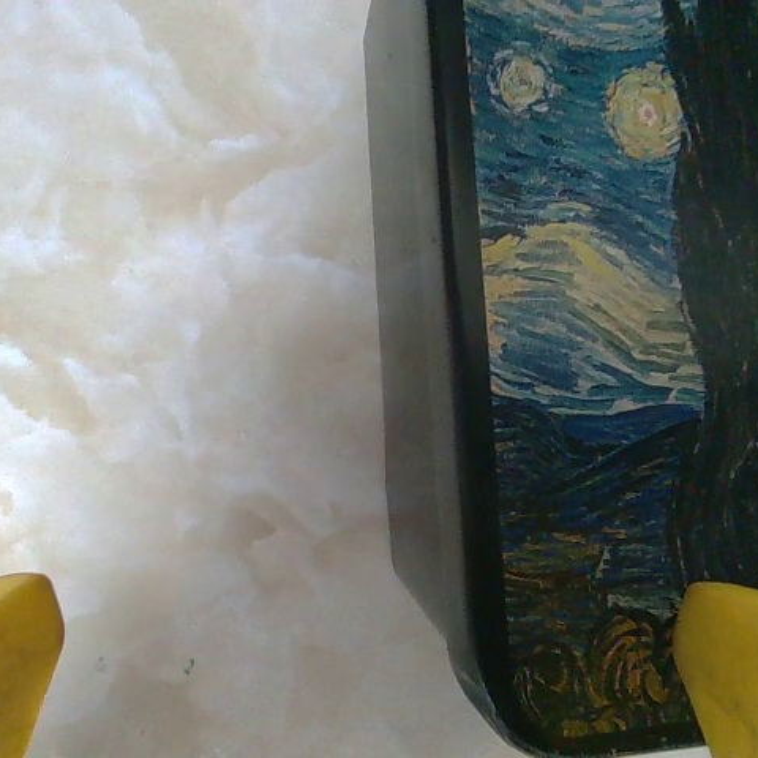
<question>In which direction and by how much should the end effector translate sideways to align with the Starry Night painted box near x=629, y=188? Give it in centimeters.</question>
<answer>Right 4.6 cm</answer>
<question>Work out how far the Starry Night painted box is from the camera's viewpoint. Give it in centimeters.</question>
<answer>11.0 cm</answer>
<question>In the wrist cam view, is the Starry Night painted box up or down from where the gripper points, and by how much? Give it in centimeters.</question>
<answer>Up 5.5 cm</answer>
